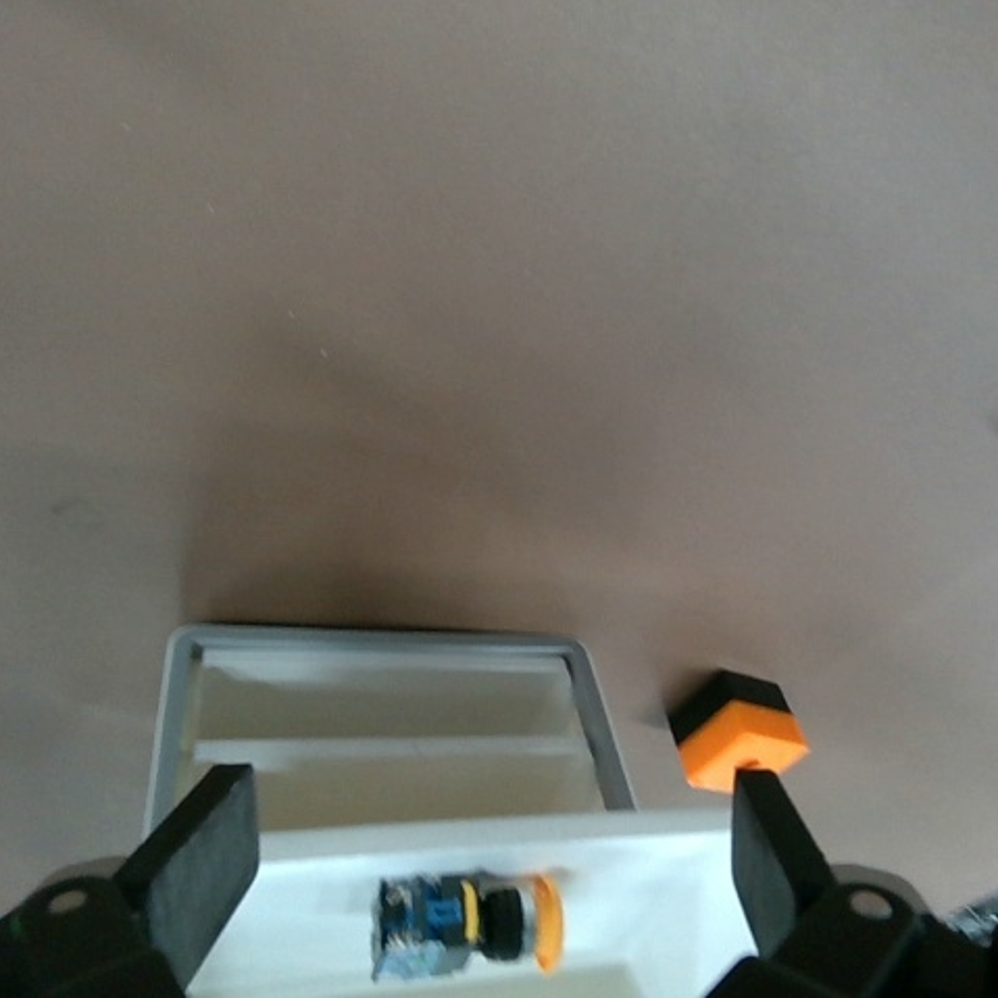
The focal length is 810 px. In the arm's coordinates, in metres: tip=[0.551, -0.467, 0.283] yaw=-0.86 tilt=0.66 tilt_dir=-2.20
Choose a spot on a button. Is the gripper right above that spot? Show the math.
Button: at (469, 924)
Going straight down, the gripper lands at: (407, 241)
Error right in the image ≈ -0.013 m, after correcting for the viewing angle (in raw pixels, the point is right of the landing spot)
Error up in the image ≈ -0.192 m
Image right, in the arm's axes = (cos(yaw), sin(yaw)) = (cos(-0.86), sin(-0.86)) = (0.652, -0.758)
Image up, in the arm's axes = (-sin(yaw), cos(yaw)) = (0.758, 0.652)
Move = error right × image right + error up × image up = -0.013 × (0.652, -0.758) + (-0.192) × (0.758, 0.652) = (-0.154, -0.115) m
Target = tip + move = (0.551, -0.467) + (-0.154, -0.115) = (0.397, -0.582) m
Length of the move = √((-0.154)² + (-0.115)²) = 0.192 m
Lined up (within 0.02 m)? 0.192 ≥ 0.02, so no
